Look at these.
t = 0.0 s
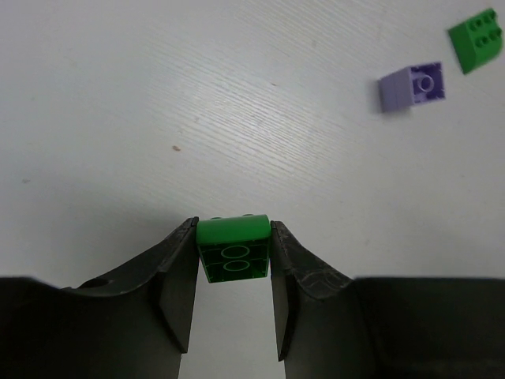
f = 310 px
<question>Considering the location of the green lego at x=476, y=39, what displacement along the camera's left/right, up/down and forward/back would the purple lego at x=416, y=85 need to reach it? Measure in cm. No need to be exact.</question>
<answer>7 right; 5 up; 3 forward</answer>
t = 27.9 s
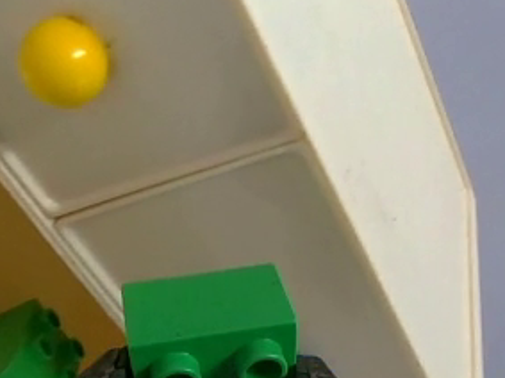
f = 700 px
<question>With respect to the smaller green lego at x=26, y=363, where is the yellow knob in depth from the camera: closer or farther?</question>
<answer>closer</answer>
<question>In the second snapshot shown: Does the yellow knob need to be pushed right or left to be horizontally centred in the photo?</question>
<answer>right</answer>
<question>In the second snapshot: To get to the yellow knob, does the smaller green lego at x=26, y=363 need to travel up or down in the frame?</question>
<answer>up</answer>
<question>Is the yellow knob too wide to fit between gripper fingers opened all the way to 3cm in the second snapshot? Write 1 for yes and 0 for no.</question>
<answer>0</answer>
